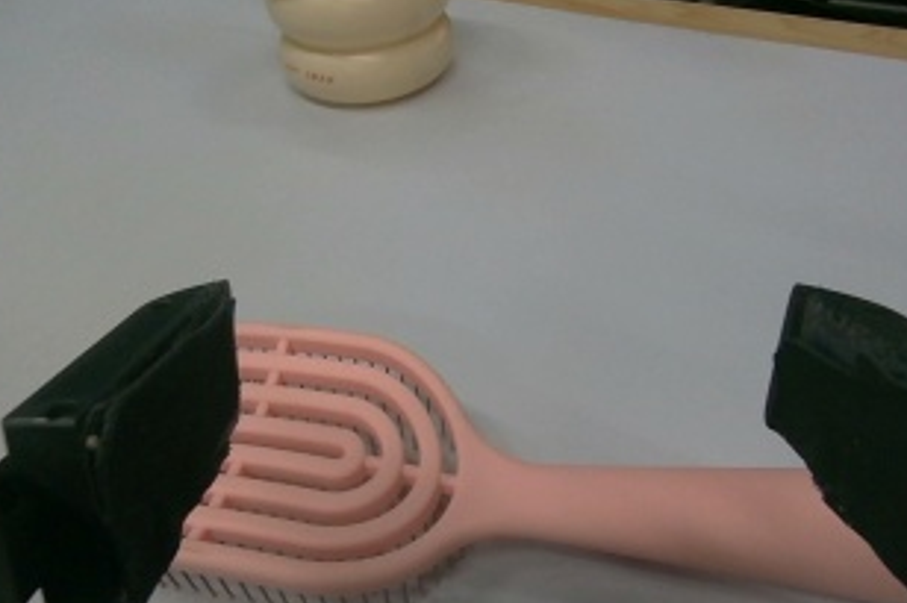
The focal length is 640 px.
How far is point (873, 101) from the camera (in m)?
0.320
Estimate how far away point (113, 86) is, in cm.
40.1
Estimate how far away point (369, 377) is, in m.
0.181
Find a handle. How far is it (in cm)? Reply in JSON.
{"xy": [740, 525], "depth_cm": 14.8}
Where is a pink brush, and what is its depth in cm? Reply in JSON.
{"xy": [363, 486], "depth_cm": 16.1}
